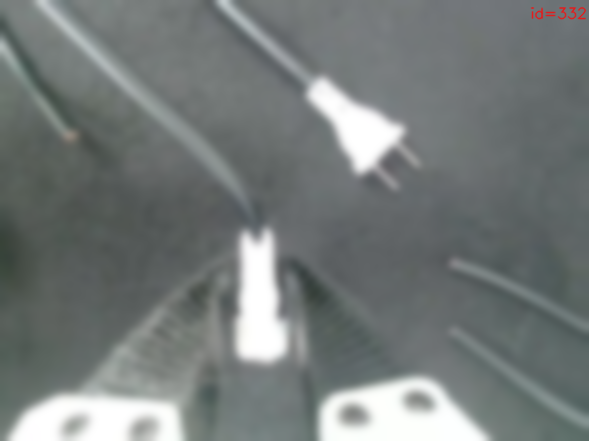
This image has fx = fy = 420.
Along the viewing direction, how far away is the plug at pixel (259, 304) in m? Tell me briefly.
The plug at pixel (259, 304) sits about 0.115 m away.
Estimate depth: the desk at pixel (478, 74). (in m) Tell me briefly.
Depth: 0.168 m.
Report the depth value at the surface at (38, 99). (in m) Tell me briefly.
It's 0.165 m away.
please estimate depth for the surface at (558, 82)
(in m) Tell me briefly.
0.168 m or so.
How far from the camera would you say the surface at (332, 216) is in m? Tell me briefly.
I'd estimate 0.171 m.
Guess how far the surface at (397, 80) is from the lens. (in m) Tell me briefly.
0.169 m, roughly.
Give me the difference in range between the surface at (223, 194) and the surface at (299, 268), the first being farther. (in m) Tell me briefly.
0.050 m.
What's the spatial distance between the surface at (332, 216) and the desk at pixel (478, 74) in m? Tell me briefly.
Just about 0.082 m.
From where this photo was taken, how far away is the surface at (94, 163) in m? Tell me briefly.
It's roughly 0.170 m from the lens.
